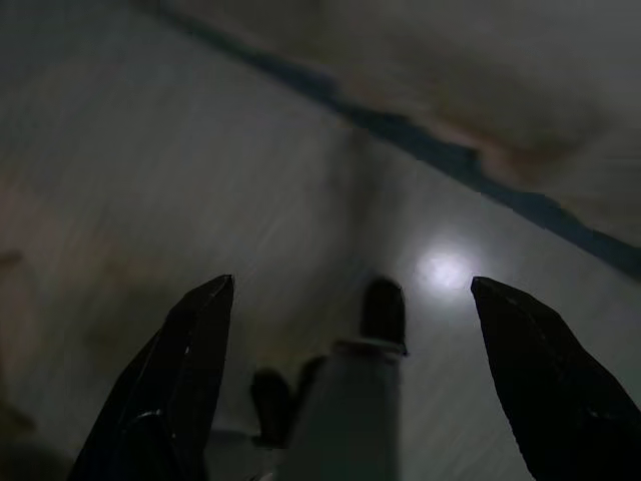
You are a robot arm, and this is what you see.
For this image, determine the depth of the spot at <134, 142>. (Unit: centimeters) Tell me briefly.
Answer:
84.1 cm, roughly.
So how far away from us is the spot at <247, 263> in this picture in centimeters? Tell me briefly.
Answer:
Its depth is about 69.2 cm.
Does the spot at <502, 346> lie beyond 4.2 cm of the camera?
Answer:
Yep.
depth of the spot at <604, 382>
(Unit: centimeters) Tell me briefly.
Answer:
7.0 cm from the camera.
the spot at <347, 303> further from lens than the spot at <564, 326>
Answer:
Yep.
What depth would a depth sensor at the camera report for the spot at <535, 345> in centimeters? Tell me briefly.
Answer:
It's 8.0 cm away.
